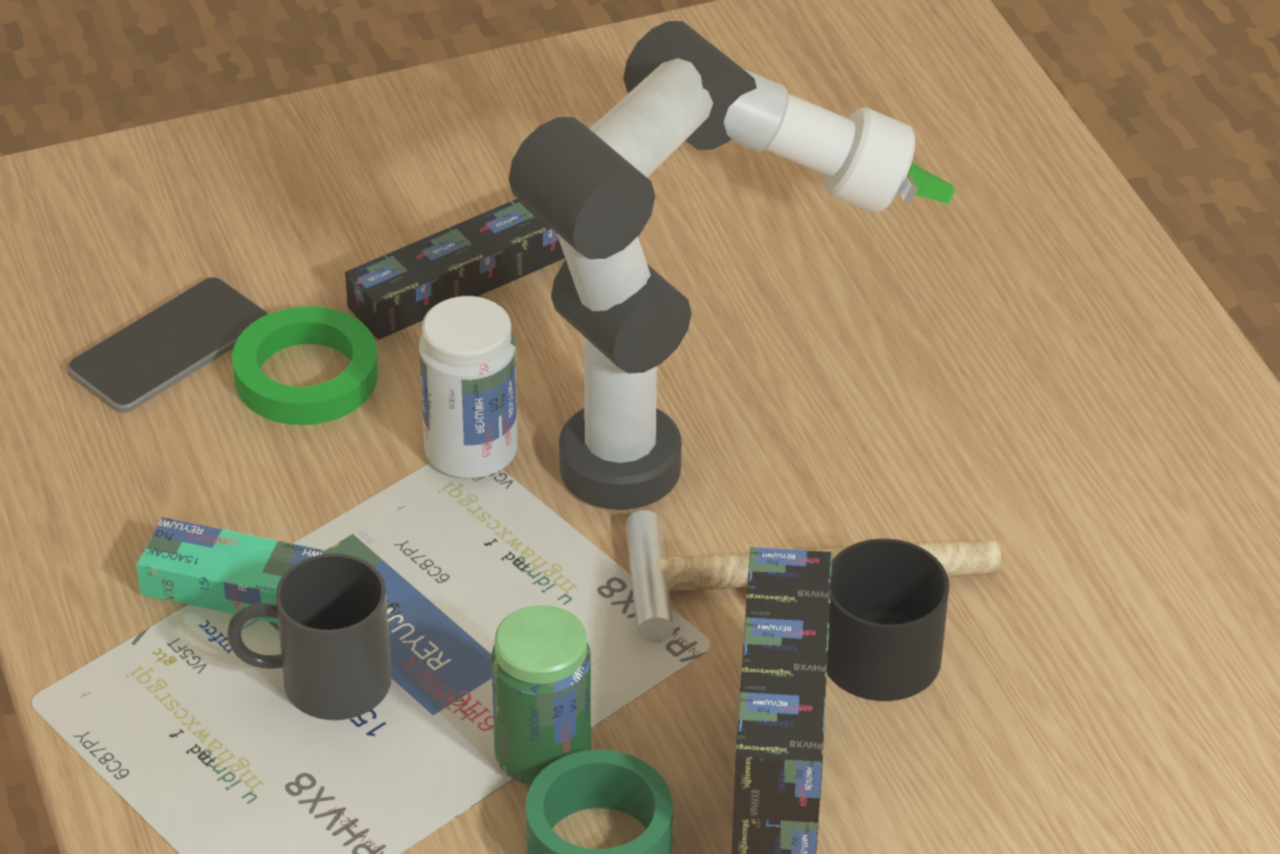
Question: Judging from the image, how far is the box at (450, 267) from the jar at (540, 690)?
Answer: 0.52 m.

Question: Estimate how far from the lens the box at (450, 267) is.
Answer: 2.66 m.

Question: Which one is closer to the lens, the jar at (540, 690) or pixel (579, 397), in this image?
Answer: The jar at (540, 690).

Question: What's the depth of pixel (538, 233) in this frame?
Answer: 2.70 m.

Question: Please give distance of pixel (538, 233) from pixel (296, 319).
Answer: 0.21 m.

